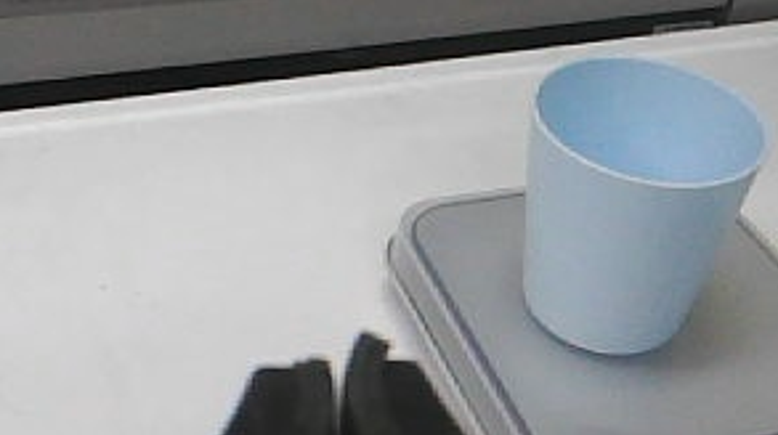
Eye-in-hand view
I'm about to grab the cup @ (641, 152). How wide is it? 2.5 inches
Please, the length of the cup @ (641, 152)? 4.0 inches
